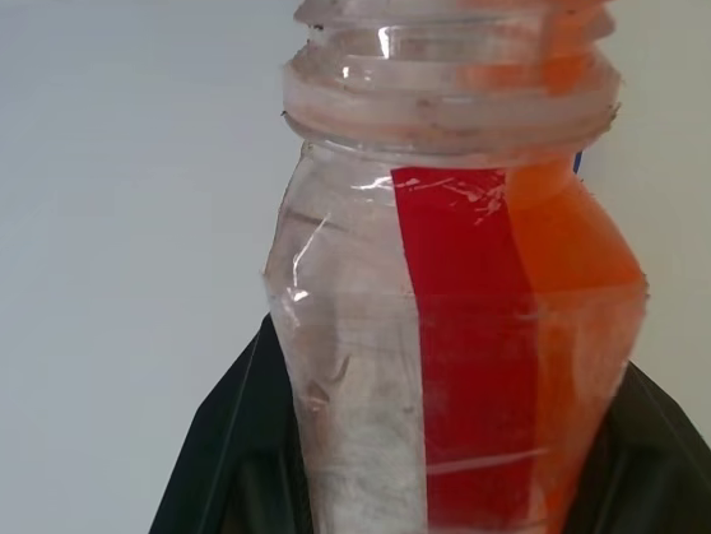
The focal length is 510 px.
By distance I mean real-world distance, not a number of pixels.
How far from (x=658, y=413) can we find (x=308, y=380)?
47 millimetres

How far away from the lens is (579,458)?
0.214 feet

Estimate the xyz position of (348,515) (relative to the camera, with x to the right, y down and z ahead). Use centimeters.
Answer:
(-0.1, 3.4, 6.9)

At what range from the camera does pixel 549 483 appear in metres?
0.065

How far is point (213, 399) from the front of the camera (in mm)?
71

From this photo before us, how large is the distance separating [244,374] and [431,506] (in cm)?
3.1

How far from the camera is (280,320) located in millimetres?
66

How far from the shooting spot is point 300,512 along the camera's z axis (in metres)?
0.069

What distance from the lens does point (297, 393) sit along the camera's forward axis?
6.8 cm

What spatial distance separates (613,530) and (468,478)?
0.021 m

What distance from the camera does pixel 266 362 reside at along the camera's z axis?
73 mm

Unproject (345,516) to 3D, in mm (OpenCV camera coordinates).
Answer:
(-1, 34, 69)

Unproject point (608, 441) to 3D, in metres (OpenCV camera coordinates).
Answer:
(0.033, 0.023, 0.064)

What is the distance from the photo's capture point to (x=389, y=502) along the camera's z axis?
6.7cm

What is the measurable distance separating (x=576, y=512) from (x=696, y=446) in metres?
0.018

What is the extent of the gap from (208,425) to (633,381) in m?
0.059

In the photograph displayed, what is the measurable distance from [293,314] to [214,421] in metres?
0.018

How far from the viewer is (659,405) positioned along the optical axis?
67 millimetres
